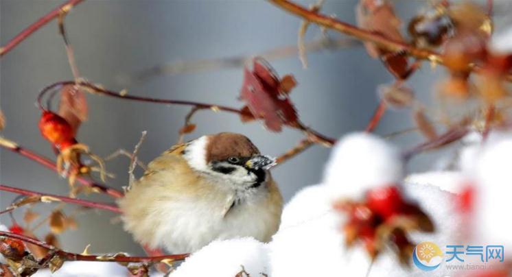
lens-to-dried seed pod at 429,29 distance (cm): 40.5
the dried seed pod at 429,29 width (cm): 1.6
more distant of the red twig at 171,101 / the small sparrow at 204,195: small sparrow
